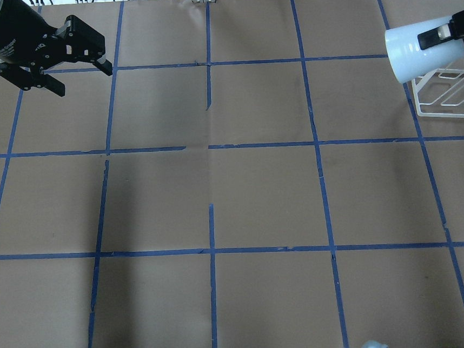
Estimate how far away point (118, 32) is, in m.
1.044
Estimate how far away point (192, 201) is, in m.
0.831
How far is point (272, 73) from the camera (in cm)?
95.7
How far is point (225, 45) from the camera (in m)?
1.003
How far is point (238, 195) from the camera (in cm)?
83.2
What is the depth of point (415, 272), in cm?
74.7
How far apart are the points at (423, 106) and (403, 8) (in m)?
0.310
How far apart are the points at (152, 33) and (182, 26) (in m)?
0.085
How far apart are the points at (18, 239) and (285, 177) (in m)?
0.599
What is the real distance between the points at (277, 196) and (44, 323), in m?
0.540
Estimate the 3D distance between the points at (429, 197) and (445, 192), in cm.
3.8
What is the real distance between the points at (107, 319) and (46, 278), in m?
0.154
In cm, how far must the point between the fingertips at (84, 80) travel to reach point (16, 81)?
9.4
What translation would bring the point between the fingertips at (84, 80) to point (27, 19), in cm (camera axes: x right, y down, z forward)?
-2.6, -4.5, -13.3
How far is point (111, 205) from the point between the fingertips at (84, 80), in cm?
34.8
